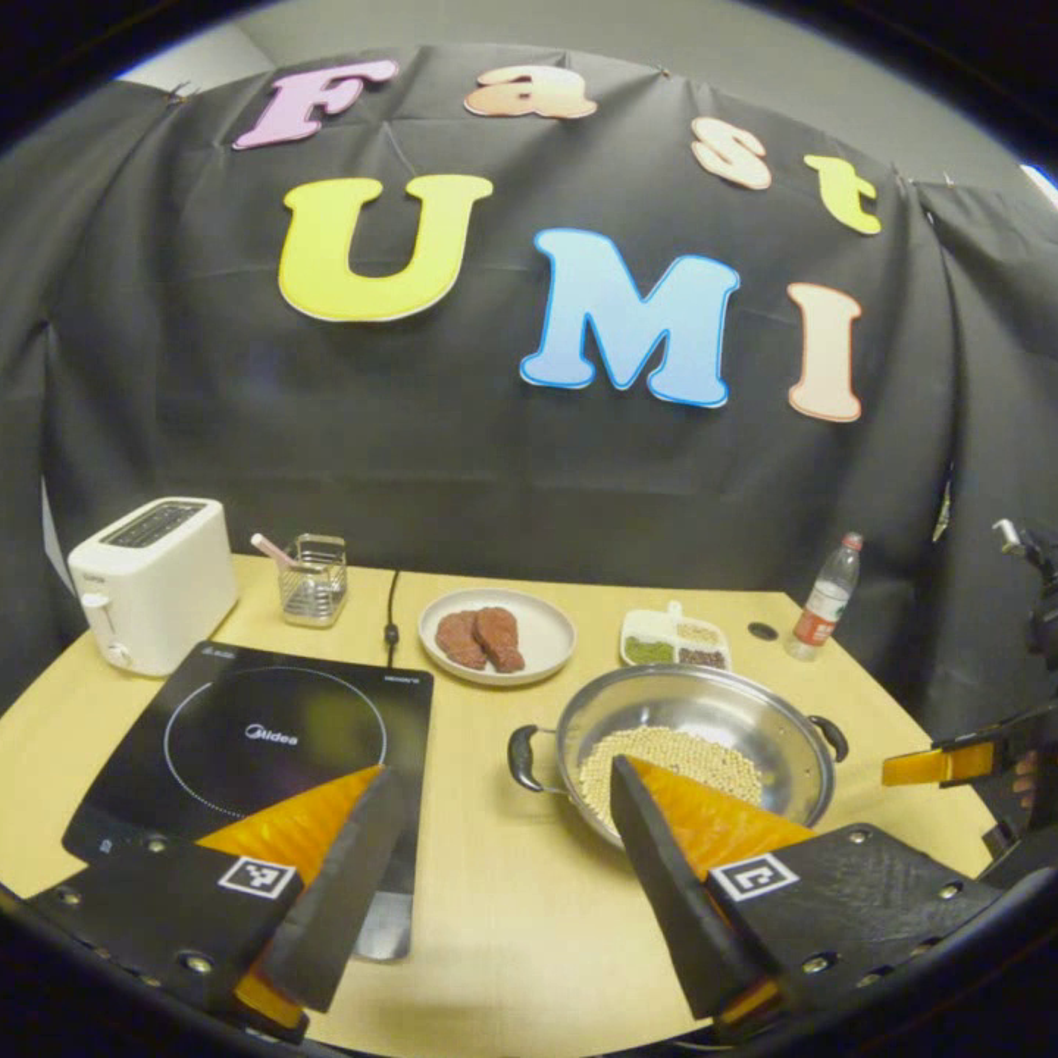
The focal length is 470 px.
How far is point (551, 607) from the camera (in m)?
0.669
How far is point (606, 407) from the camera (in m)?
0.716
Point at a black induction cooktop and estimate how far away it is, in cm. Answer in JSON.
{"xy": [263, 722], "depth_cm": 36.4}
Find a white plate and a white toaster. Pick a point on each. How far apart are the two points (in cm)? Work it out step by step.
White plate: pixel (544, 626), depth ~ 65.7 cm
White toaster: pixel (152, 570), depth ~ 40.4 cm
Offset in the image plane ~ 45.0 cm
Depth offset = 65.7 - 40.4 = 25.3 cm
Straight-line distance = sqrt(offset in the image plane**2 + depth offset**2) = sqrt(45.0**2 + 25.3**2) = 51.6 cm
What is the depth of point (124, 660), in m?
0.408
